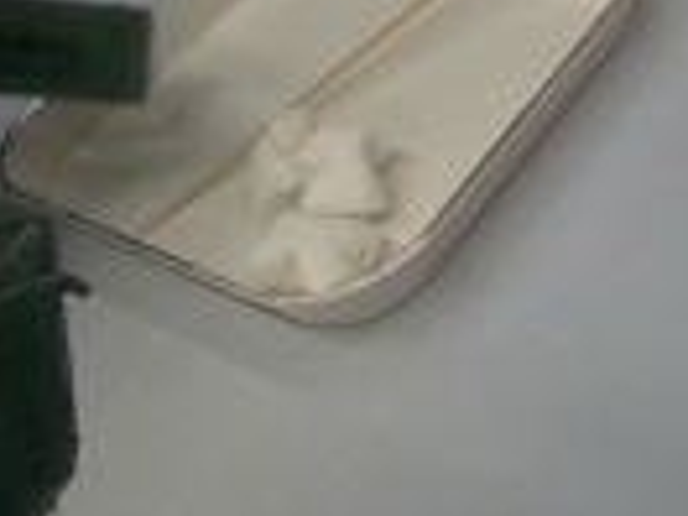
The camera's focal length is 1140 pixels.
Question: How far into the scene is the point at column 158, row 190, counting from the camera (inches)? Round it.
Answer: 13

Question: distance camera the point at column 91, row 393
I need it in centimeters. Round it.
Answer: 28

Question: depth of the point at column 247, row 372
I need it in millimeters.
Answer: 268

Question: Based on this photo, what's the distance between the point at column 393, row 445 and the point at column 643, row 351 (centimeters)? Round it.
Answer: 6

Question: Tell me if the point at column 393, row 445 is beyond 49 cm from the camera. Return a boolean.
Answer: false

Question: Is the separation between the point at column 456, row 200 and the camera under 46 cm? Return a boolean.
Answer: true

